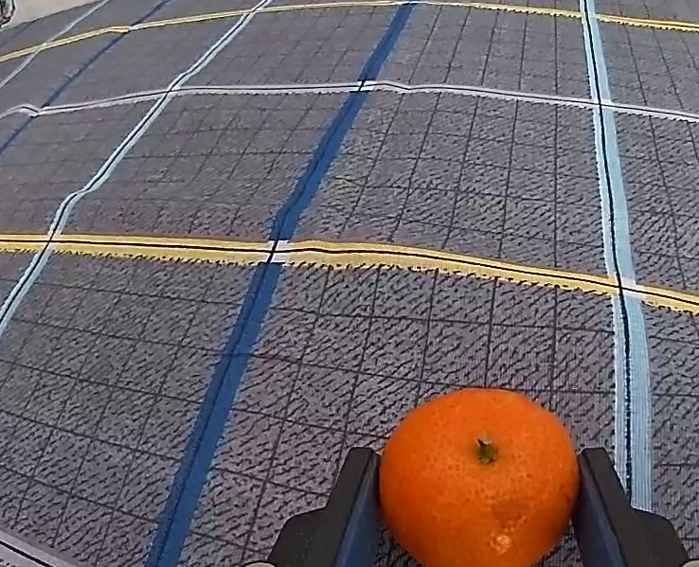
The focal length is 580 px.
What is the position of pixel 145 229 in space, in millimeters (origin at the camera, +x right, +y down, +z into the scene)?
(-76, -20, 205)

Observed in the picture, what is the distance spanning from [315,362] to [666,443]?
0.296 feet

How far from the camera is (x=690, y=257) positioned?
15.4cm

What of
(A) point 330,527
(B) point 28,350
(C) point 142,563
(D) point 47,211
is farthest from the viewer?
(D) point 47,211

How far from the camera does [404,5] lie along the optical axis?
31.7cm

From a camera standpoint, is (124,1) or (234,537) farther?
(124,1)

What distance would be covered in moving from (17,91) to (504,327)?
0.379 m

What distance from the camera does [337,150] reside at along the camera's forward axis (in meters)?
0.217

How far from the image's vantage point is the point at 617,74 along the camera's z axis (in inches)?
9.23

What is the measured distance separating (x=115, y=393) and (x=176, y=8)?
340 mm

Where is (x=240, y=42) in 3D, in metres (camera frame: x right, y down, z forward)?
(-0.068, -0.138, 0.314)

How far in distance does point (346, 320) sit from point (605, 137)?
0.408ft

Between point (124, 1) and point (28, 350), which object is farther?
point (124, 1)

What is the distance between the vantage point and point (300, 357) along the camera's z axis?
0.153m

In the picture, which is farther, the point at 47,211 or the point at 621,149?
the point at 47,211

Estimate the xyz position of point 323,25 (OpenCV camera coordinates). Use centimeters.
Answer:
(-2.0, -14.7, 31.1)

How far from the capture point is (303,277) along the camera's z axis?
0.173m

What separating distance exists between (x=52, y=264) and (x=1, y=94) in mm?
251

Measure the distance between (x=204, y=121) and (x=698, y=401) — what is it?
0.225 meters

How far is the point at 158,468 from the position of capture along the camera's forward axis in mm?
138

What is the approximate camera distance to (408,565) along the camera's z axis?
110 millimetres

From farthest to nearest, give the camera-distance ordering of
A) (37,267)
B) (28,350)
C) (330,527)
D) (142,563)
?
1. (37,267)
2. (28,350)
3. (142,563)
4. (330,527)

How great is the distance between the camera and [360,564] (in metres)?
0.086
